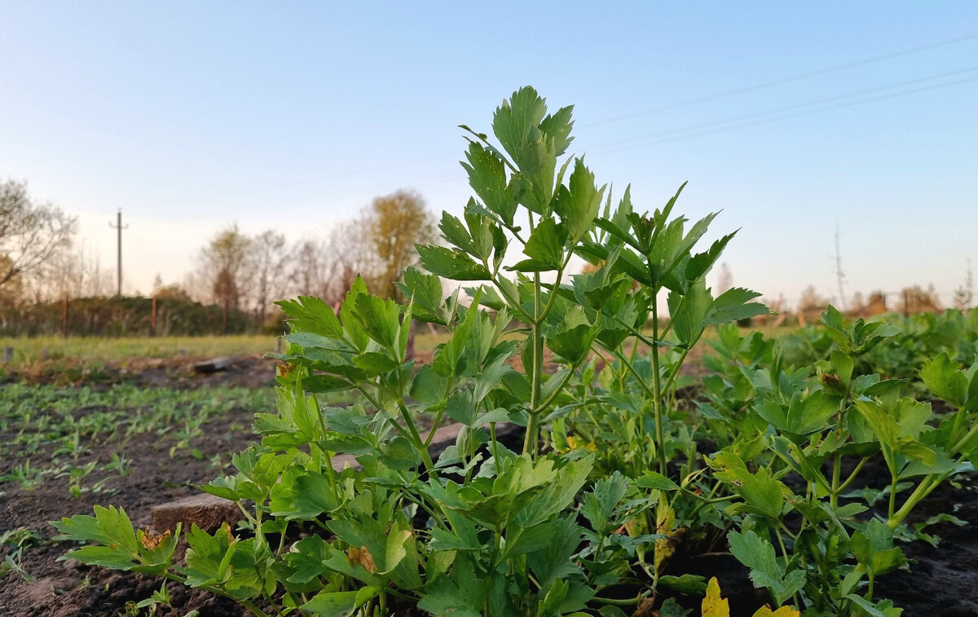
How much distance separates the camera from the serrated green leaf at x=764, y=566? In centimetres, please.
79.8 centimetres

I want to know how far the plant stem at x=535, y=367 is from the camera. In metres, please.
0.781 metres

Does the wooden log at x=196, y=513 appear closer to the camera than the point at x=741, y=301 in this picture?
no

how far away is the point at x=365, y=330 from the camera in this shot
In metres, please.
0.732 metres

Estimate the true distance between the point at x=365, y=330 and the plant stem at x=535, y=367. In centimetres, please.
17.0 centimetres

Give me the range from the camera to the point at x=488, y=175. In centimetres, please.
77.6 centimetres

